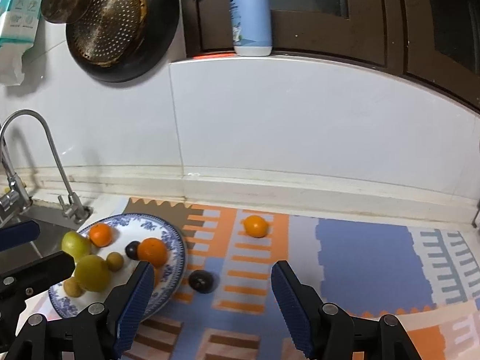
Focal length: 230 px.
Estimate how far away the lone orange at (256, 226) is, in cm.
34.0
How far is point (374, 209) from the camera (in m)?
0.331
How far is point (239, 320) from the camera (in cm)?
22.3
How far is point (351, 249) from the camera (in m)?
0.285
